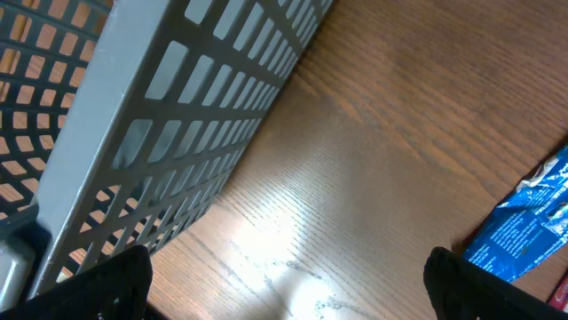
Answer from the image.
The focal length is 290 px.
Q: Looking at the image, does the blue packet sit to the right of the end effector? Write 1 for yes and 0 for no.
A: 1
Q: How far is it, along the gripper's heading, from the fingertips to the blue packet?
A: roughly 14.5 centimetres
